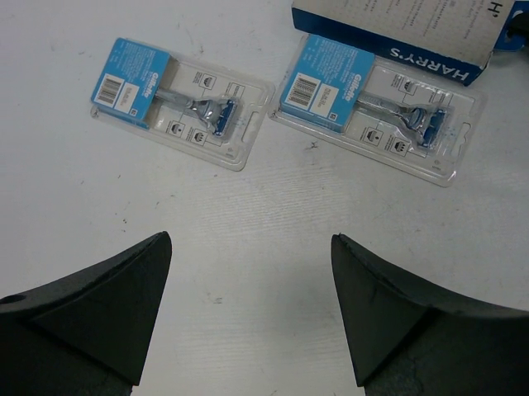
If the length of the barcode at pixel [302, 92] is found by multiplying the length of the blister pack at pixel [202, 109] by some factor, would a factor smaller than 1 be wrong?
No.

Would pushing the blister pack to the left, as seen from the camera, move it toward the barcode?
No.

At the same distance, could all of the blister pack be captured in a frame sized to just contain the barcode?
No.

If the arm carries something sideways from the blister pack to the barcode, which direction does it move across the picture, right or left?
Right.

